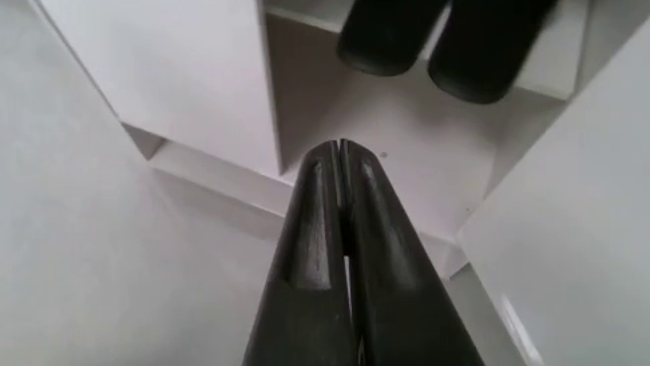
the spot at (222, 222) distance from lens - 82.4 centimetres
farthest of the black slippers at pixel (484, 28) and the spot at (114, 271) - the spot at (114, 271)
the spot at (174, 32) depth value - 44.8 centimetres
depth to the spot at (14, 239) - 80.5 centimetres
estimated 3D distance, the black slippers at pixel (484, 28) to the spot at (44, 318) - 83.8 centimetres
the spot at (389, 28) depth value - 43.6 centimetres
